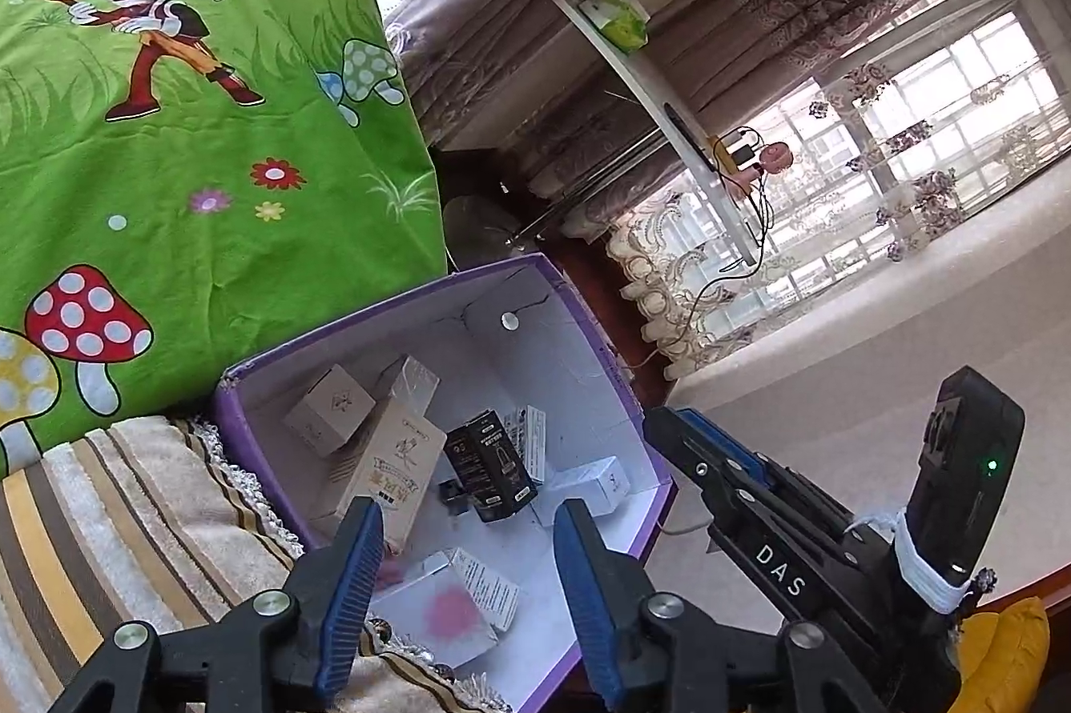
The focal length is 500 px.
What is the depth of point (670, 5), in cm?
104.1
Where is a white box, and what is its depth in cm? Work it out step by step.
Location: (333, 410)
Opposite edges: (304, 440), (358, 384)
Size in pixels = √((358 - 304)² + (440 - 384)²) = 78 px
Actual size ≈ 5.2 cm
Depth = focal length × actual size / size in pixels = 500 × 5.2 / 78 = 33.3 cm
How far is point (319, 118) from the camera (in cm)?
30.1
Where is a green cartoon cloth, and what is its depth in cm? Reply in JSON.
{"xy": [128, 150], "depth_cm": 20.7}
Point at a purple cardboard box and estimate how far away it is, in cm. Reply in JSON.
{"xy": [551, 359], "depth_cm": 45.2}
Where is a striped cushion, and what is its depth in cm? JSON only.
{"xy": [53, 526], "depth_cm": 10.5}
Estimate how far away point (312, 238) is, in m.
0.27
